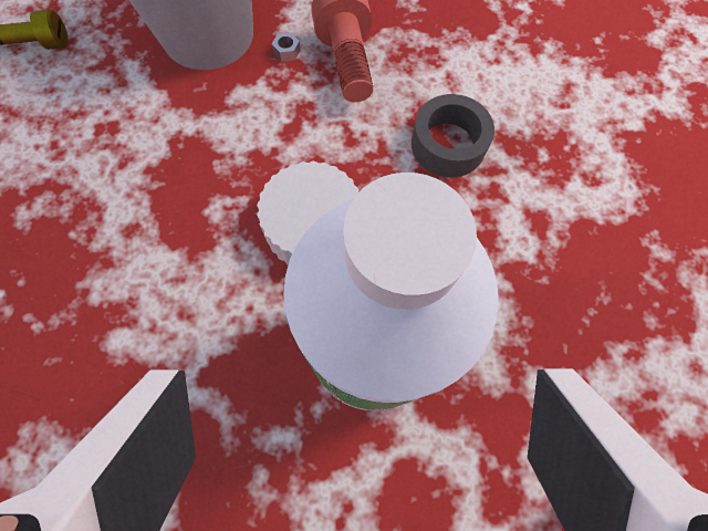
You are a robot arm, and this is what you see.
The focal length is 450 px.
- nearer to lens (the nut at (285,41) / the bottle at (395,269)): The bottle
- the cap at (300,202) depth from viewpoint: 0.25 metres
- sensor-to-bolt at (346,42) distance: 0.28 metres
- Distance (the bolt at (346,42), the nut at (285,41)): 0.05 metres
- camera range to the spot at (539,320): 0.25 metres
- the cap at (300,202) ↔ the bottle at (395,269) distance: 0.16 metres
